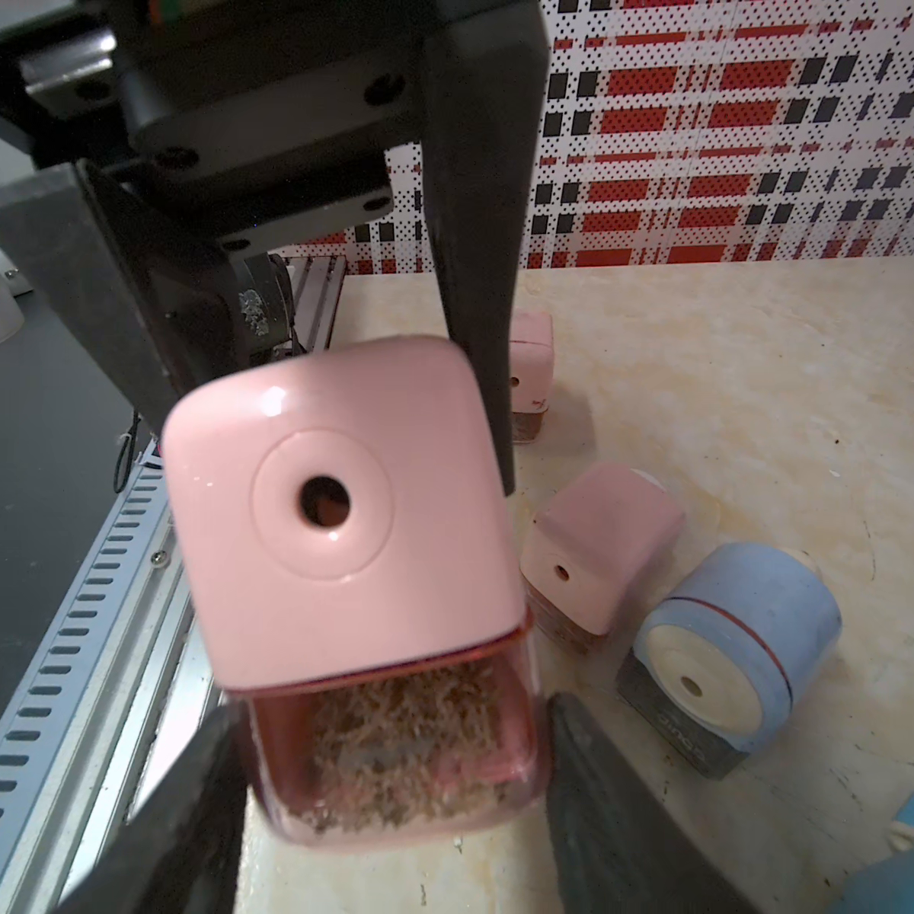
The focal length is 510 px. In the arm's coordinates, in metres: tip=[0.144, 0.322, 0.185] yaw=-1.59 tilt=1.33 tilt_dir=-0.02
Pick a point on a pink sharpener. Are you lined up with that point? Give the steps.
Pink sharpener: at (331, 458)
Spot straight below the gripper: (393, 741)
Gap right in the image ~ -0.008 m
Gap up in the image ~ 0.017 m
Image right, in the arm's axes = (cos(yaw), sin(yaw)) = (cos(-1.59), sin(-1.59)) = (-0.019, -1.000)
Image up, in the arm's axes = (-sin(yaw), cos(yaw)) = (1.000, -0.019)
Move = gap right * image right + gap up * image up = -0.008 * (-0.019, -1.000) + 0.017 * (1.000, -0.019) = (0.017, 0.008) m
Target = tip + move = (0.144, 0.322) + (0.017, 0.008) = (0.161, 0.330) m
Distance to move = sqrt(0.017**2 + 0.008**2) = 0.019 m
Lined up (within 0.02 m)? 0.019 < 0.02, so yes
